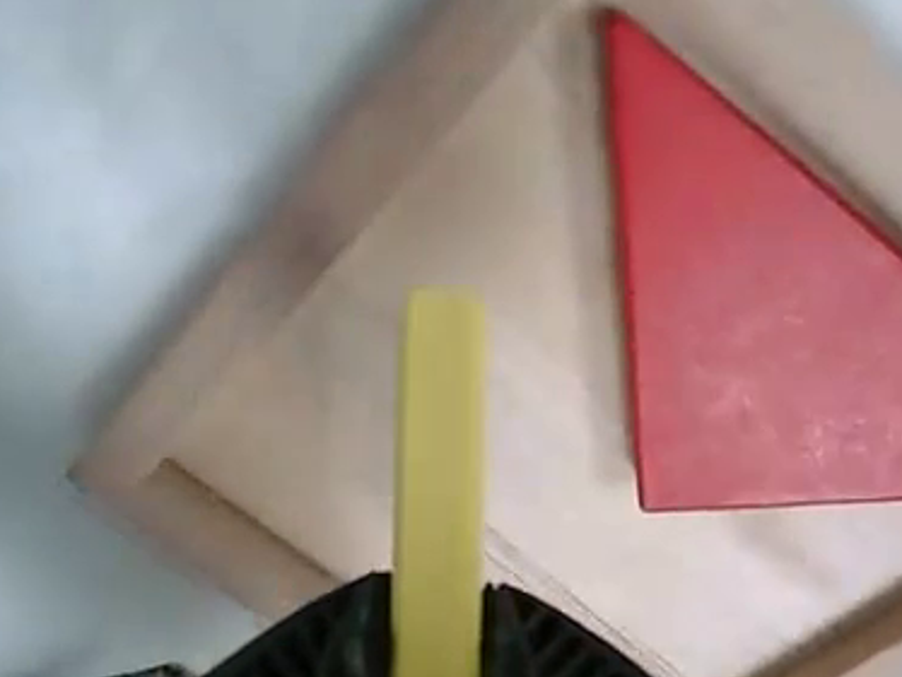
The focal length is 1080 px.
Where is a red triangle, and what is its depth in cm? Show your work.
Position in the image: (785, 336)
Opposite edges: (671, 509), (890, 239)
Apparent size = √((890 - 671)² + (509 - 239)²) = 348 px
Actual size ≈ 4.6 cm
Depth = focal length · actual size / apparent size = 1080 · 4.6 / 348 = 14.3 cm
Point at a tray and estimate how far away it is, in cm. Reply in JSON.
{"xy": [507, 169], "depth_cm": 14.0}
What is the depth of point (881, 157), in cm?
13.1
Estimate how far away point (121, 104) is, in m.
0.142
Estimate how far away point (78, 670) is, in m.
0.199
